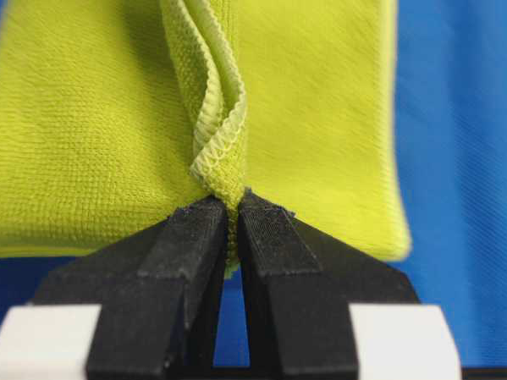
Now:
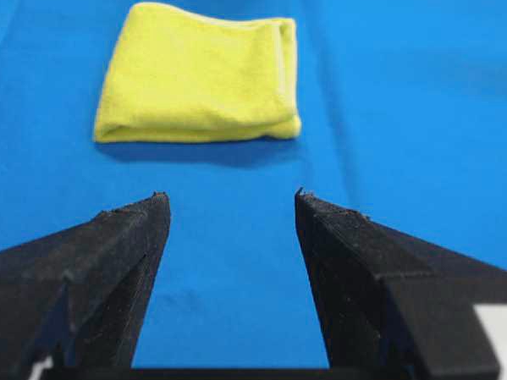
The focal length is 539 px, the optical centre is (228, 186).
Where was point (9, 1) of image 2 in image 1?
out of view
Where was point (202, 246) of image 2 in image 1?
out of view
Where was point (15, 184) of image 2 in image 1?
out of view
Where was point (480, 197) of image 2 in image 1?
out of view
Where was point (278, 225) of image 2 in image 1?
out of view
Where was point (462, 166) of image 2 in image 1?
out of view
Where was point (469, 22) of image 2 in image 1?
out of view
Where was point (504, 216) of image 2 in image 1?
out of view
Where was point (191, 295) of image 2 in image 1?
out of view
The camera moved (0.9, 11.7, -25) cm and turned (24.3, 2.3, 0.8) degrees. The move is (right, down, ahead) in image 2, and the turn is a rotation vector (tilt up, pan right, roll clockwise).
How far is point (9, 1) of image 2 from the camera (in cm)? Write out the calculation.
Match in image 1: out of view, so can't triangulate
Depth ≈ 50.3 cm
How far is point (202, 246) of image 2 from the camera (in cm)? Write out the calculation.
Match in image 1: out of view, so can't triangulate
Depth ≈ 33.6 cm
